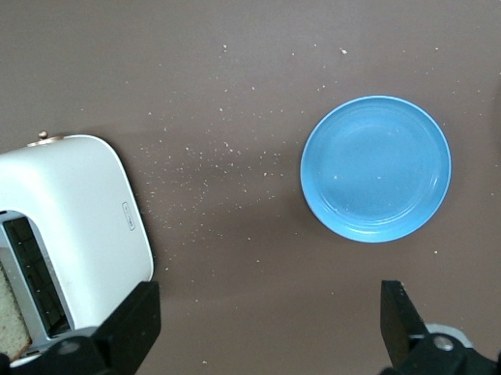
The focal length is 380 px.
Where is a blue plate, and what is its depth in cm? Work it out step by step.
Pixel: (376, 158)
Endpoints: (301, 169), (450, 169)
Apparent size = 450 - 301 = 149 px
True size: about 19.7 cm
Distance from the camera = focal length * true size / apparent size = 380 * 19.7 / 149 = 50.2 cm
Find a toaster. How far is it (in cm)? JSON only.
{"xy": [63, 224], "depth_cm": 36.0}
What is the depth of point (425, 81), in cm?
49.8
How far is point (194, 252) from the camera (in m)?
0.530
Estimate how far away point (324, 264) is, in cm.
53.7
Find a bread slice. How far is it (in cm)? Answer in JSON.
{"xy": [5, 331], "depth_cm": 35.4}
